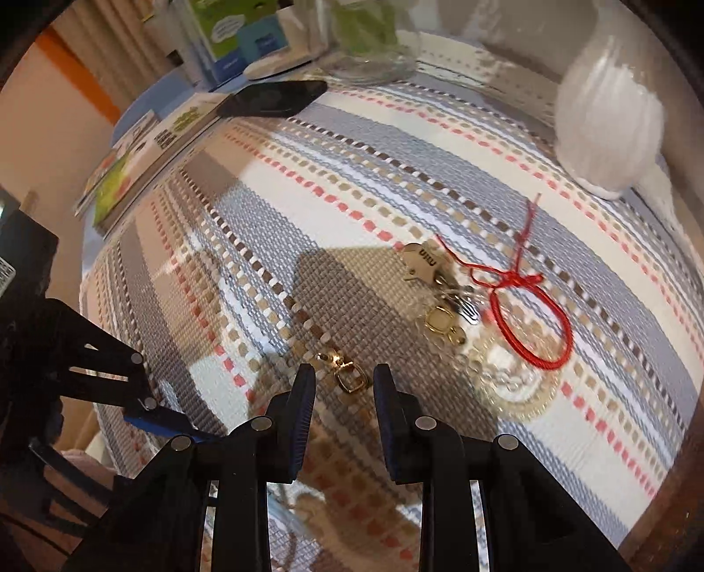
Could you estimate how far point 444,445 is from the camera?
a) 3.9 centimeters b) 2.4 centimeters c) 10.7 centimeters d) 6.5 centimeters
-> d
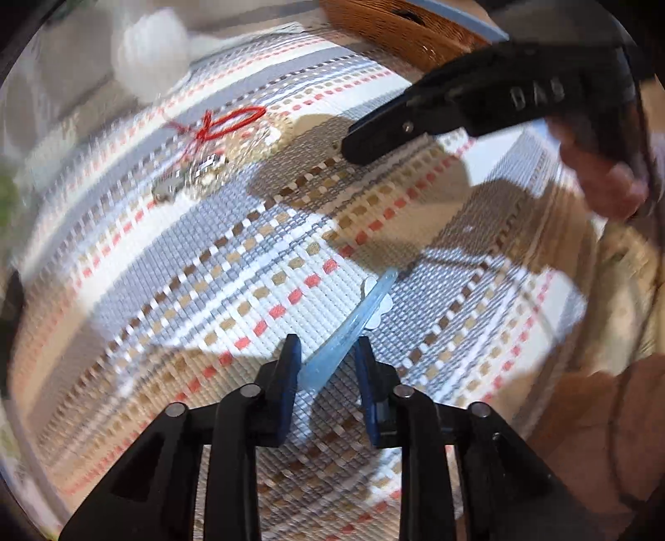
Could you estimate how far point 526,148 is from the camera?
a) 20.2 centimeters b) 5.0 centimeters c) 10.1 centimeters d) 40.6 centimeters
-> a
